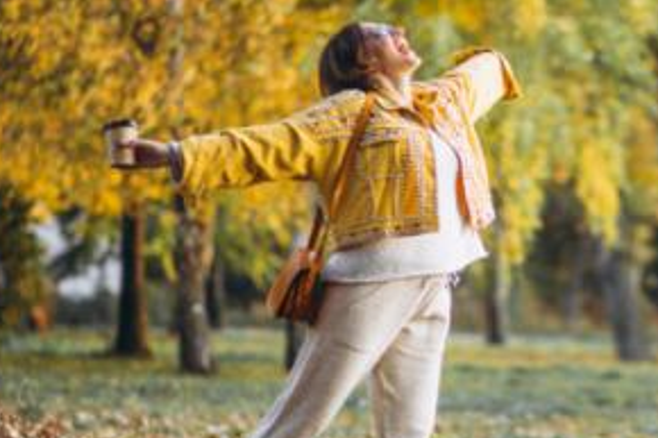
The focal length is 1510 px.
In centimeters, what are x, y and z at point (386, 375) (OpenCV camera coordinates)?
(23, 63, 606)

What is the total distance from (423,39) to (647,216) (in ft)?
44.1

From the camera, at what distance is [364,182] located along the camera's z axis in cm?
585

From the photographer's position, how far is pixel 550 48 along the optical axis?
840 inches

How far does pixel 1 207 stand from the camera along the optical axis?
1975cm

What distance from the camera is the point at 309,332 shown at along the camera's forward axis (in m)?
6.03

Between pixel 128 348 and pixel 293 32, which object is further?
pixel 128 348

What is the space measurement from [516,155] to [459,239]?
1453cm

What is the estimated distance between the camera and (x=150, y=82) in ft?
53.1

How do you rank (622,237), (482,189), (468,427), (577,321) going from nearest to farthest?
(482,189) → (468,427) → (622,237) → (577,321)

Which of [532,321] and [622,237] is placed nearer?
[622,237]

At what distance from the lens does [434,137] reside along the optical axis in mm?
6006

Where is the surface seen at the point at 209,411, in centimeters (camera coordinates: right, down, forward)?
(-108, 176, 1395)

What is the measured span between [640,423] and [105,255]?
48.3 ft

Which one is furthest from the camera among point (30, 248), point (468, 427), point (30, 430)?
point (30, 248)

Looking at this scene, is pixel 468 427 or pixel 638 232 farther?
pixel 638 232

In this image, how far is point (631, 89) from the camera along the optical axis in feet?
78.6

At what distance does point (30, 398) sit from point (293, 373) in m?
7.55

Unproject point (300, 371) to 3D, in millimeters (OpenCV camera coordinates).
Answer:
(-109, 595, 5965)

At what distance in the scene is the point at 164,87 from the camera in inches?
642

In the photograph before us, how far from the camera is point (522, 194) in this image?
2070 centimetres

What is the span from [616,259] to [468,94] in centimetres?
2479

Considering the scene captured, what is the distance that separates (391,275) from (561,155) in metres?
15.7
